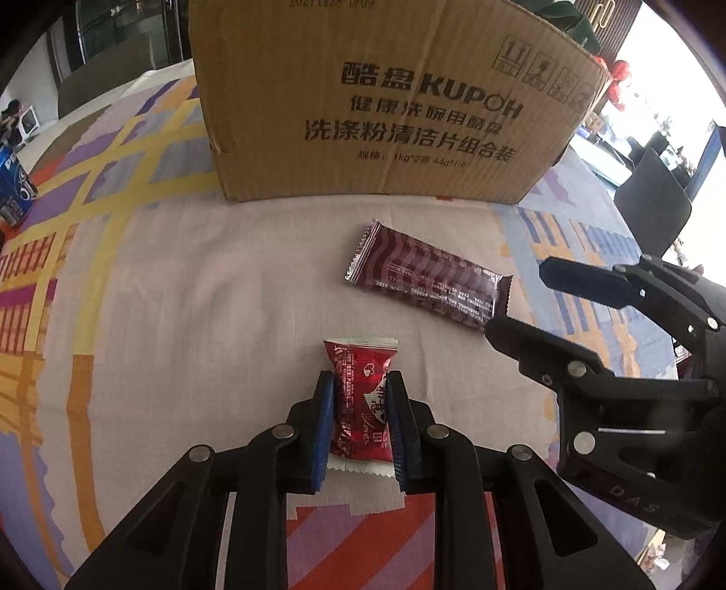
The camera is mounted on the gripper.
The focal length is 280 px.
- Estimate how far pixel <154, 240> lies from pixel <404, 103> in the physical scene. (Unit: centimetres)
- The Euclidean distance from pixel <404, 103> to pixel <154, 240> measures 16.8 cm.
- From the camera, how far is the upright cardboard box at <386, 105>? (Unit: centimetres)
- The z-distance from the camera to the upright cardboard box at <386, 105> is 10.9 cm.
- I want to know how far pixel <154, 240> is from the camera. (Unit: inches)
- The estimated depth of pixel <154, 240> from the camera is 5.6 in.
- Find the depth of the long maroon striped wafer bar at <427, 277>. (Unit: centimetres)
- Along the camera's viewing axis, the long maroon striped wafer bar at <427, 277> is 14.8 cm out.
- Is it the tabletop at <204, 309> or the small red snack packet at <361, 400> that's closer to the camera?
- Looking at the tabletop at <204, 309> and the small red snack packet at <361, 400>, the camera sits closer to the small red snack packet.
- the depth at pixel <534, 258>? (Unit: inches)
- Looking through the camera, pixel <534, 258> is about 7.1 in away.
